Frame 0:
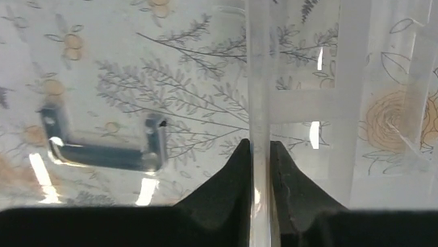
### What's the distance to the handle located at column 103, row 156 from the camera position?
250 mm

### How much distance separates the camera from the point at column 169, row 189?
255 mm

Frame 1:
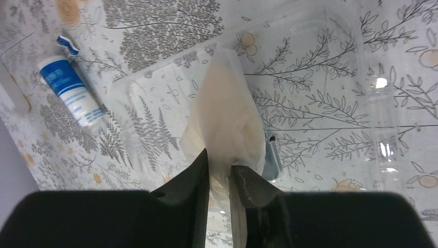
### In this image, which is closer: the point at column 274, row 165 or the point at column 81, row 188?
the point at column 274, row 165

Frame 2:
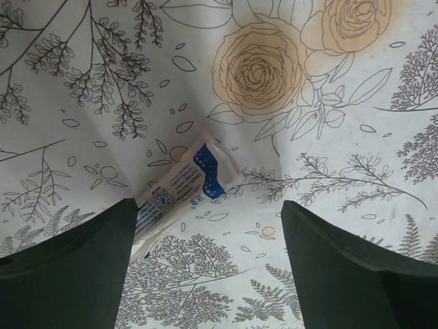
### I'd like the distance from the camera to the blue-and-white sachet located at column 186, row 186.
143 mm

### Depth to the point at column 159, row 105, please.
126 mm

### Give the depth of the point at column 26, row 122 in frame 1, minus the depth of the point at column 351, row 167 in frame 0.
202 mm

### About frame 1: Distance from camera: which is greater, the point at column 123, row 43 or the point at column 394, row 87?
the point at column 123, row 43

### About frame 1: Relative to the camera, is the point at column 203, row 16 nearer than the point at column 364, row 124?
no

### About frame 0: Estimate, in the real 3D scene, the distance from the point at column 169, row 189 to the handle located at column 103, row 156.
50 mm

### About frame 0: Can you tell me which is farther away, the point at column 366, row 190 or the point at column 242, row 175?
the point at column 366, row 190

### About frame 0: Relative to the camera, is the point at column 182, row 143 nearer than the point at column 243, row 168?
no

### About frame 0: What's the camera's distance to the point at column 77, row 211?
36 mm

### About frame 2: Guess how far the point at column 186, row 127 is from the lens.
133 mm

